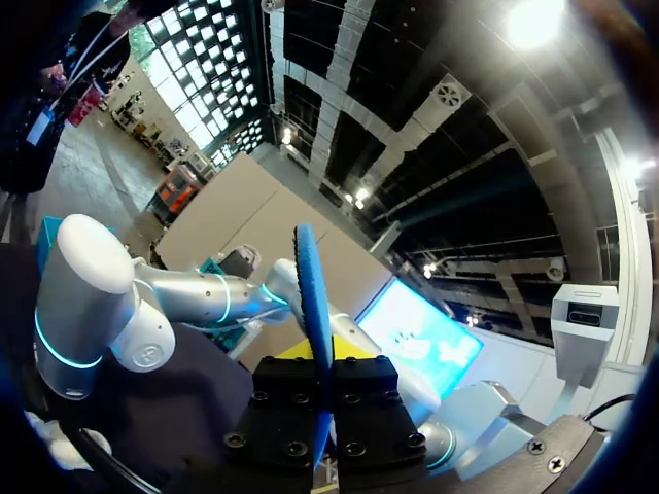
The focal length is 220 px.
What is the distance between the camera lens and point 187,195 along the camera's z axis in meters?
3.346

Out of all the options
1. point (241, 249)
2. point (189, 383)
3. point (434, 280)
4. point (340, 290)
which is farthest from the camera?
point (434, 280)

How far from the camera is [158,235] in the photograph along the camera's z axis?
2800 mm

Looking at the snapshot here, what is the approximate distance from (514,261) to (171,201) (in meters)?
8.545

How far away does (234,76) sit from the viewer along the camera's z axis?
5606 millimetres

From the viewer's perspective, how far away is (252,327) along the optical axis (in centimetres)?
159.1

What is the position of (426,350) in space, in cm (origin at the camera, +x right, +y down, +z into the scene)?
(80.7, 80.0, 151.7)

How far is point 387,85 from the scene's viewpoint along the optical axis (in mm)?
3788

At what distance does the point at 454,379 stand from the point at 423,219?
19.148 ft

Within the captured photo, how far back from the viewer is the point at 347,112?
17.351ft

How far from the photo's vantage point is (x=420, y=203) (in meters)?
6.348

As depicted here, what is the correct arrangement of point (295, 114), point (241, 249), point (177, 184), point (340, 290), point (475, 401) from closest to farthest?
point (475, 401) < point (241, 249) < point (340, 290) < point (177, 184) < point (295, 114)

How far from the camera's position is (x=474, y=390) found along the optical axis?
37.0 centimetres

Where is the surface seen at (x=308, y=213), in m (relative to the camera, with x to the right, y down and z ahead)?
(-0.204, -0.410, 2.272)

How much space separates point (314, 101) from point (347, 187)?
374.8cm

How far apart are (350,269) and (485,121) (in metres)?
4.165

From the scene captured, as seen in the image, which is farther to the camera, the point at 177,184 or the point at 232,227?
the point at 177,184

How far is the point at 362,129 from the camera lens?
555.6 centimetres

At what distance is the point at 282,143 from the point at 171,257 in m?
8.525

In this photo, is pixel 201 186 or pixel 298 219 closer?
pixel 298 219

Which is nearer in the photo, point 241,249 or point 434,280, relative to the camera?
point 241,249

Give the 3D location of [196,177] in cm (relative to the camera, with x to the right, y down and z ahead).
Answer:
(-251.3, -143.1, 344.1)

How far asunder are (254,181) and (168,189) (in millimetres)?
2346
